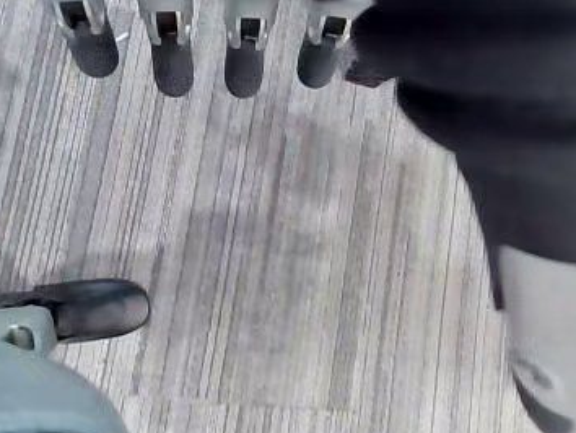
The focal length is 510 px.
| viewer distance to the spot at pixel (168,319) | 605 millimetres |
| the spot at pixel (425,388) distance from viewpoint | 731 millimetres |
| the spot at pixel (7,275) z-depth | 577 millimetres |
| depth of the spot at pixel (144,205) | 619 millimetres |
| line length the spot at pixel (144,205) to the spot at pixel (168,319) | 141 millimetres |
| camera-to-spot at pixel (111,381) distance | 590 millimetres |
